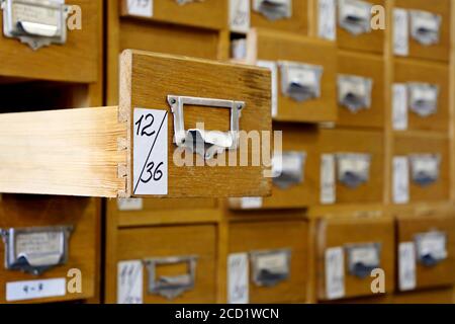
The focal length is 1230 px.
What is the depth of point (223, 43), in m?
1.642
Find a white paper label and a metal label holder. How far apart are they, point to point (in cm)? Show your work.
White paper label: pixel (151, 152), depth ≈ 110.1 cm
Metal label holder: pixel (201, 136), depth ≈ 113.8 cm
Offset in the image plane ≈ 4.7 cm
Depth offset = 113.8 − 110.1 = 3.7 cm
Straight-line distance = √(offset in the image plane² + depth offset²) = √(4.7² + 3.7²) = 6.0 cm
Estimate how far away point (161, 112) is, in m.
1.114
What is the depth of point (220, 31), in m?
1.641
